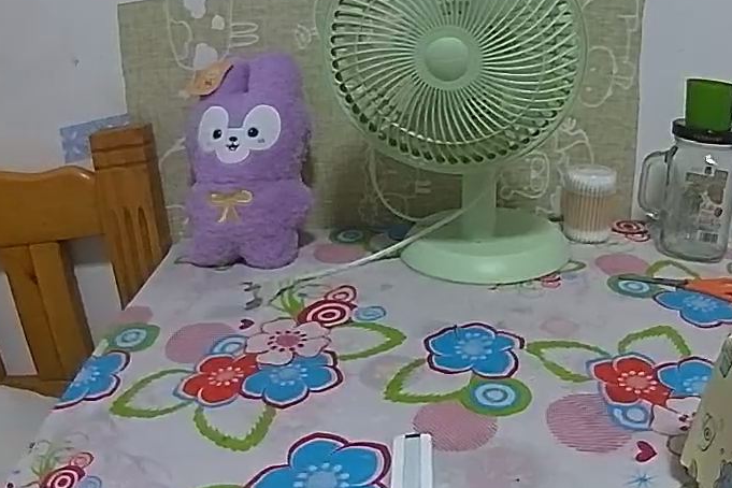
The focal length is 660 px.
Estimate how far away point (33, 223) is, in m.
0.68
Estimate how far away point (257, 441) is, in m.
0.41
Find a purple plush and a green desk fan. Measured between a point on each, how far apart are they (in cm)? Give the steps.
Purple plush: at (247, 135), depth ≈ 62.2 cm
Green desk fan: at (449, 29), depth ≈ 47.3 cm
Difference in the image plane ≈ 20.3 cm
Depth difference = 62.2 - 47.3 = 14.9 cm
Straight-line distance = √(difference in the image plane² + depth difference²) = √(20.3² + 14.9²) = 25.2 cm
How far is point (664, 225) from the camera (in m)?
0.67
